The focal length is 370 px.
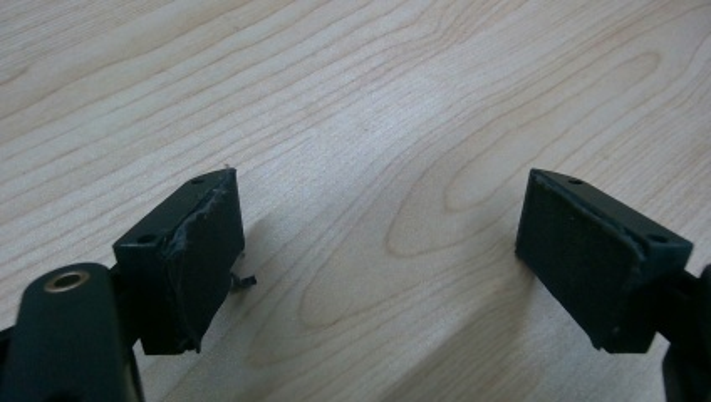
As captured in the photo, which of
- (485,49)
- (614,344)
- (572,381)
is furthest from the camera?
(485,49)

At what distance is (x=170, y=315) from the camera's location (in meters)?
0.063

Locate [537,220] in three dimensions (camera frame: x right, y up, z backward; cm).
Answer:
(4.2, -0.4, -8.4)

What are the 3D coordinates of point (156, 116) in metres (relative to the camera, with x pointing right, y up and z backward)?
(-0.065, 0.028, -0.118)

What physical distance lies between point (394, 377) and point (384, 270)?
2.6cm

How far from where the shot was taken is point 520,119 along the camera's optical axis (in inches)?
4.72

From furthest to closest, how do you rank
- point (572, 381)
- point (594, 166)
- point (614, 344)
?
point (594, 166), point (572, 381), point (614, 344)

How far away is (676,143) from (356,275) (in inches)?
4.43

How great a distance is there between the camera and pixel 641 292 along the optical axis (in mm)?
61

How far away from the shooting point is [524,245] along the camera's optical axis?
95 mm

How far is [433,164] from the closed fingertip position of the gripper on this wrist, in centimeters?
1.9

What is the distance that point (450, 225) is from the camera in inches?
4.09

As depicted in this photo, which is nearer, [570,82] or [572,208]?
[572,208]

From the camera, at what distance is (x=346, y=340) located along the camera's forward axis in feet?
0.297

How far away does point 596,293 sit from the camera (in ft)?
0.224

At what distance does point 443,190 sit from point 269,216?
52mm

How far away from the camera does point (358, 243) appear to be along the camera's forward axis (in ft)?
0.332

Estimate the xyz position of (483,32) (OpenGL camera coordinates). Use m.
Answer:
(0.048, 0.064, -0.137)

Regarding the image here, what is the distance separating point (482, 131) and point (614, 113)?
0.154 ft

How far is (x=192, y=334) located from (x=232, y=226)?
0.084ft

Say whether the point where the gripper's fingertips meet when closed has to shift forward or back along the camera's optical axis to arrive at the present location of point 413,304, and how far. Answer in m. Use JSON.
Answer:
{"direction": "back", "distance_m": 0.017}

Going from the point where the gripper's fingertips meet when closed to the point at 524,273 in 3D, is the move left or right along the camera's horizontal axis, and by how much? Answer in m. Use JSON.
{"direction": "right", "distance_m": 0.036}

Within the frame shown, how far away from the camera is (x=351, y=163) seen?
112mm

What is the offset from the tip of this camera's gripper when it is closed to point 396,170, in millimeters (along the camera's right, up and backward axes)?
(3, 12, 0)

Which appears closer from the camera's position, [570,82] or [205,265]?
[205,265]

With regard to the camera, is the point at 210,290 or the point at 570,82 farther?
the point at 570,82

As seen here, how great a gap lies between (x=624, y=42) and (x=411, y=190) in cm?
10.5
